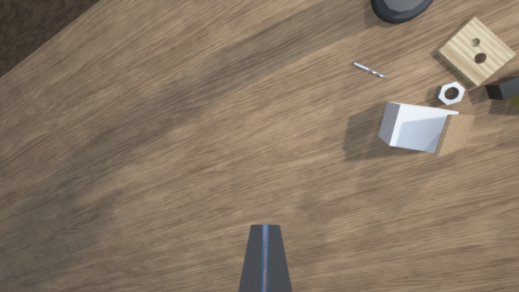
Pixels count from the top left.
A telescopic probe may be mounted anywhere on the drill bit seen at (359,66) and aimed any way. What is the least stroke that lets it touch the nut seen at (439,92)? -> 81 millimeters.
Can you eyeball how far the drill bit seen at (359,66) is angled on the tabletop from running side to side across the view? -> 24 deg.
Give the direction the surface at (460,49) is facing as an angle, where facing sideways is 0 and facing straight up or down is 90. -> 90 deg.
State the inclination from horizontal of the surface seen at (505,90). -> 1 deg.
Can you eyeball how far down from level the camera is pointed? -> 71 deg.
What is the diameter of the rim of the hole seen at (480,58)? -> 16 millimeters.
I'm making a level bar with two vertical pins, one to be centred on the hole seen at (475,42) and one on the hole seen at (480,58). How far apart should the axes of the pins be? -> 25 millimeters.
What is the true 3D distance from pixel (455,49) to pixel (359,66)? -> 138 millimeters.
